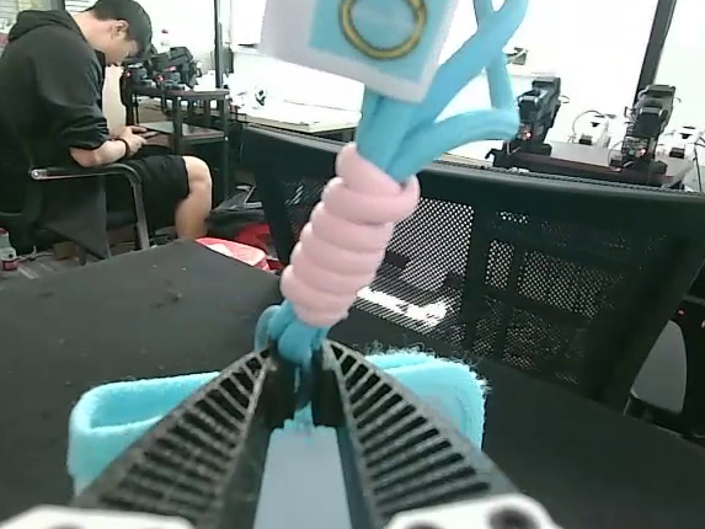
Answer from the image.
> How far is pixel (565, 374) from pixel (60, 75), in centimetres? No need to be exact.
153cm.
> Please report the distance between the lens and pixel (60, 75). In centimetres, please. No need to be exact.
152cm.
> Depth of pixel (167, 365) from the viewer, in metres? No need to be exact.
0.49m.
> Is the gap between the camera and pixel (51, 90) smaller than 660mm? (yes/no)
No.
